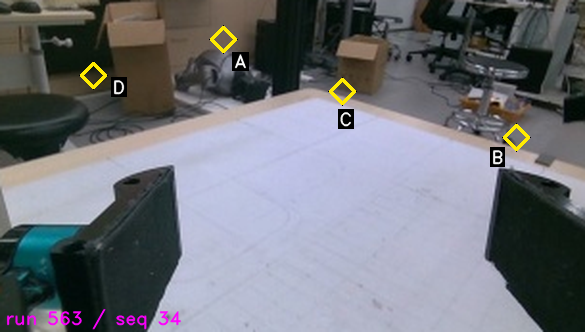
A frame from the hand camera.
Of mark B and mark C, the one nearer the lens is mark B.
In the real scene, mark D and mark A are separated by 0.98 m, point to point.
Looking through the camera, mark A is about 3.09 m away.
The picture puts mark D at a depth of 2.52 m.
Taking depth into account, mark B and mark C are 1.21 m apart.
